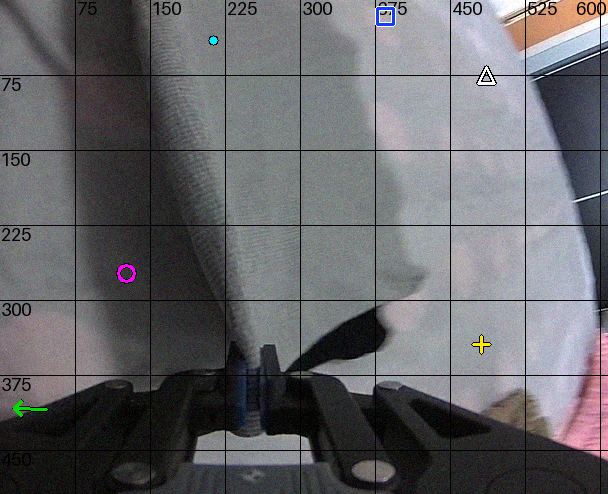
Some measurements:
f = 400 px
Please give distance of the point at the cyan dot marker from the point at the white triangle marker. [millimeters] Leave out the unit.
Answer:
715
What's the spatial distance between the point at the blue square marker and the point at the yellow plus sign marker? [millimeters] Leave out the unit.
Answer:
420
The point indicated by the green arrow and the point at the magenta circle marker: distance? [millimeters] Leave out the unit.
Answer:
87
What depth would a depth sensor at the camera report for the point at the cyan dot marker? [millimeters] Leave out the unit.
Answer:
226
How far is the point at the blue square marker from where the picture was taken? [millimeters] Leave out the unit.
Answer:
460
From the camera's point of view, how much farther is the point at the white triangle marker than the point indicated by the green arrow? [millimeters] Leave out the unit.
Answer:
604
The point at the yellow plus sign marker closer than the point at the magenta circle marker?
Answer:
No.
